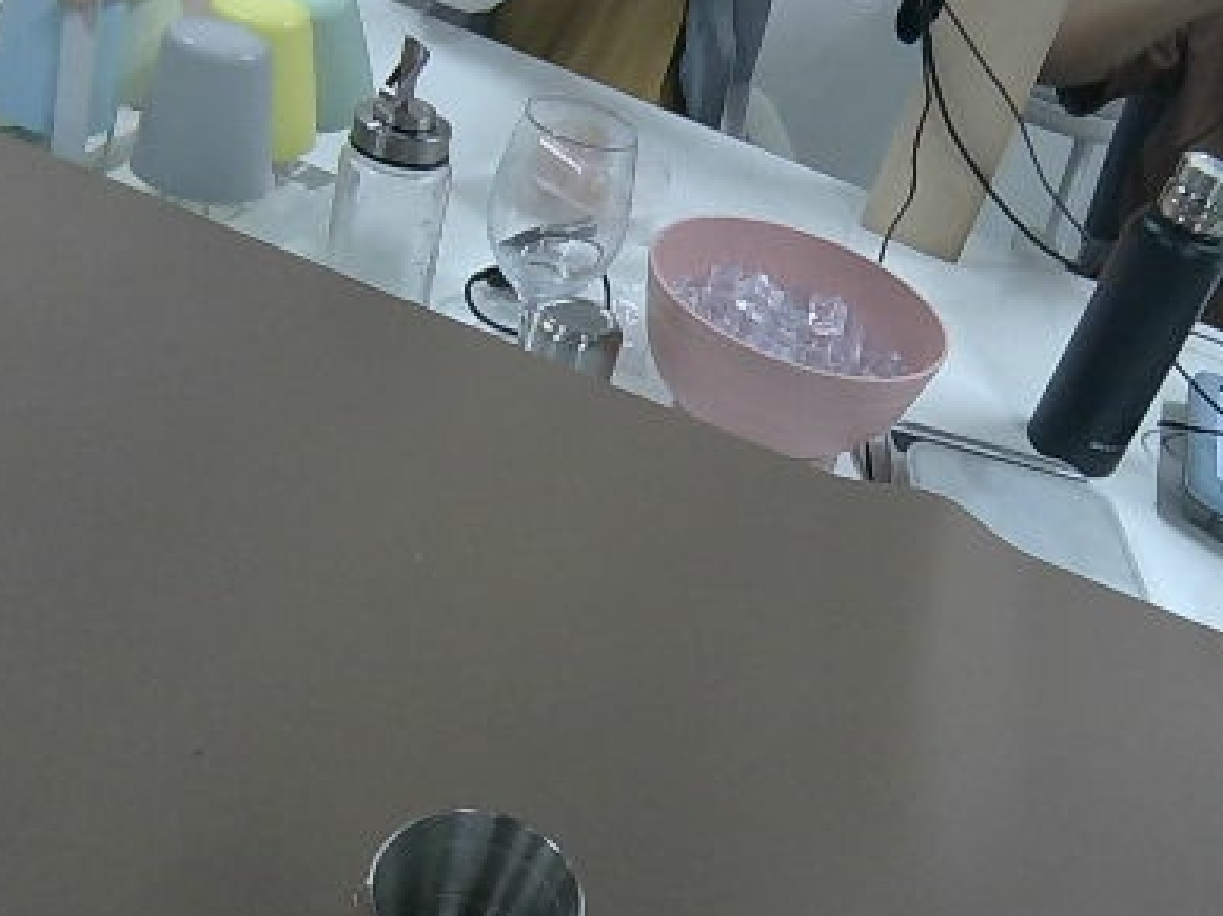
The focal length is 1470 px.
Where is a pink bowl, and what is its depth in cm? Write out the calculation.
Location: (744, 390)
Edge pixels: (650, 283), (919, 394)
Apparent span = sqrt((919 - 650)^2 + (394 - 283)^2) = 291 px
Actual span ≈ 17.1 cm
Distance = focal length * actual span / apparent span = 1470 * 17.1 / 291 = 86.4 cm
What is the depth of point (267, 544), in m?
0.565
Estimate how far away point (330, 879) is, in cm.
45.1
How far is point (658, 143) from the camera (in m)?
1.312
